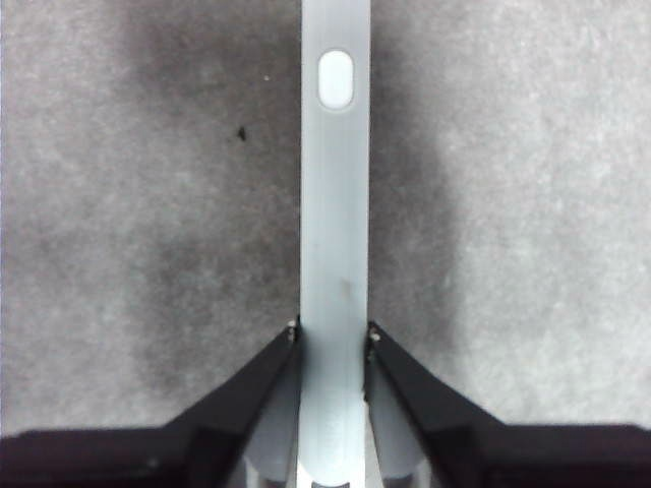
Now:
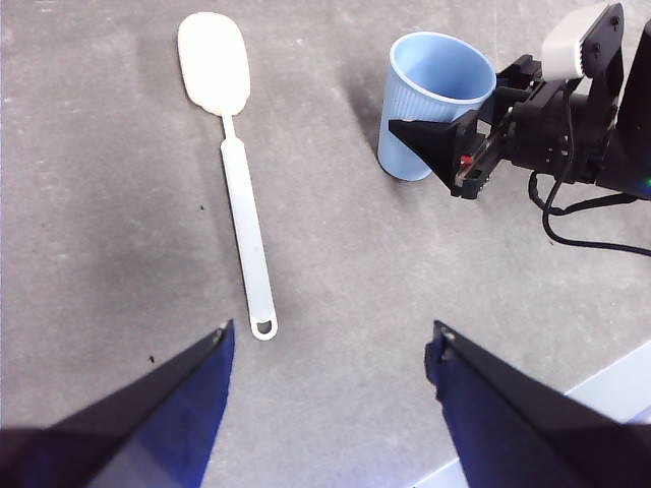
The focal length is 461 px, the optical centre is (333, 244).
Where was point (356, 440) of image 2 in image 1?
out of view
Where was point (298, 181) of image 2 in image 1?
[507, 76]
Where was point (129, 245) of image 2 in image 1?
[44, 223]
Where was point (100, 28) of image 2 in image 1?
out of view
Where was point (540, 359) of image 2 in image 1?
out of view
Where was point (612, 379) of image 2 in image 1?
out of view
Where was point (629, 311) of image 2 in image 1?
out of view
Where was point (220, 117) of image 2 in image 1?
out of view
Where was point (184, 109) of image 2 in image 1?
out of view
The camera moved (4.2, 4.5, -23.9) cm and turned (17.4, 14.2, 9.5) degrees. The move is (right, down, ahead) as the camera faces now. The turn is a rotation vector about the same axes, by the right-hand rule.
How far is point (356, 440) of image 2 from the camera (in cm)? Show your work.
Match in image 1: out of view, so can't triangulate
Depth by eye: about 33.6 cm
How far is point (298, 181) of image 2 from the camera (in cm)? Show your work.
Match in image 1: (507, 76)
Lens distortion: small
Without the rotation = (507, 76) rotated by (-17.4, -14.2, -9.5) degrees = (363, 213)
Parallax in x = 363 - 298 = 65 px
Pixels from centre = 363 - 333 = 30 px
Depth = (focal length * move right - pixels from centre * move ahead) / parallax = (461 * 4.2 - 30 * (-23.9)) / 65 = (1936.2 - (-717)) / 65 = 2653.2 / 65 = 40.8 cm
